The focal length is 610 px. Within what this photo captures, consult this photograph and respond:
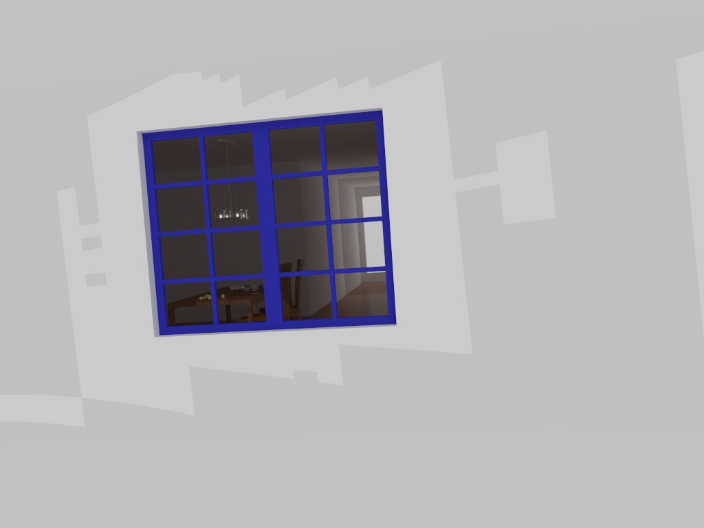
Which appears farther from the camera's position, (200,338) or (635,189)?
(200,338)

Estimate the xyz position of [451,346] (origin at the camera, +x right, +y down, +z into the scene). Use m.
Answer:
(0.65, 0.54, 3.99)

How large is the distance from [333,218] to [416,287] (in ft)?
27.3

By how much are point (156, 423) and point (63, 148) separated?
2.04 m

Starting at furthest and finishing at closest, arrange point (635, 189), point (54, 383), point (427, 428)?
1. point (54, 383)
2. point (427, 428)
3. point (635, 189)

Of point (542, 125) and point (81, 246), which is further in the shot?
point (81, 246)

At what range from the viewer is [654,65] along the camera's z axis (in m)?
3.72

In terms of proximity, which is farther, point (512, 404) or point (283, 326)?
point (283, 326)

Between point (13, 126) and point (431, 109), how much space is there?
2.93 meters

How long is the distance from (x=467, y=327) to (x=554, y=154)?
4.03ft

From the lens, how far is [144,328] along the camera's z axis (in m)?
4.27

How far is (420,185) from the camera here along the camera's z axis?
3955 millimetres

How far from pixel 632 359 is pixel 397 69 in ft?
7.77

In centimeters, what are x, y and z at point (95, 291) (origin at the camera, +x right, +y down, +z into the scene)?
(-181, 20, 431)

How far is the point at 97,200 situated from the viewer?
14.0 feet

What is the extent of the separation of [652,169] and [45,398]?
14.5ft

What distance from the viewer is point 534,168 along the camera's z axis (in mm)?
3852

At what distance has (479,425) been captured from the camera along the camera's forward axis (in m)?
4.00

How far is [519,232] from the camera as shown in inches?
153

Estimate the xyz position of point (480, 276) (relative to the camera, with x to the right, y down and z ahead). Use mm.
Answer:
(833, 82, 3939)

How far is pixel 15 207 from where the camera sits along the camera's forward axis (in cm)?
435

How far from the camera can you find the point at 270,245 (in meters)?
4.20

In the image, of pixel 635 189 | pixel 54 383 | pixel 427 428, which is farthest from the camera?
pixel 54 383
